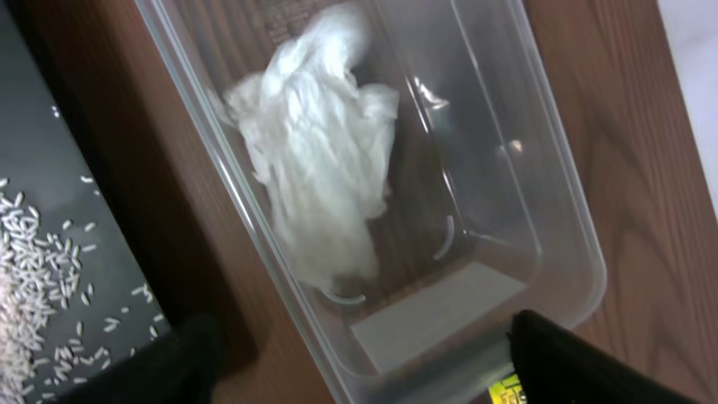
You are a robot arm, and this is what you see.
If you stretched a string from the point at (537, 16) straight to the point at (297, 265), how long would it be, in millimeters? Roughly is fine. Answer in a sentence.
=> It's about 249 mm.
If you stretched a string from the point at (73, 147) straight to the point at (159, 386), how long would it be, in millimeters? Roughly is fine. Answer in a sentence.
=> It's about 168 mm.
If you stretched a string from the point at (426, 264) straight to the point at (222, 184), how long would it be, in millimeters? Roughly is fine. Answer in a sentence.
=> It's about 141 mm.
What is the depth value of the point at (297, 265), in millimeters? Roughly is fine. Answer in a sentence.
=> The camera is 224 mm from the point at (297, 265).
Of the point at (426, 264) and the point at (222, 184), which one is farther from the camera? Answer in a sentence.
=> It's the point at (426, 264).
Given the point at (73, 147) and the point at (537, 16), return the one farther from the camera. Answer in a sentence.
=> The point at (537, 16) sits farther back.
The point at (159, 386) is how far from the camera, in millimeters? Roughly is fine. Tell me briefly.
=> Looks like 72 mm.
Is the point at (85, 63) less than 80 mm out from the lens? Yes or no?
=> no
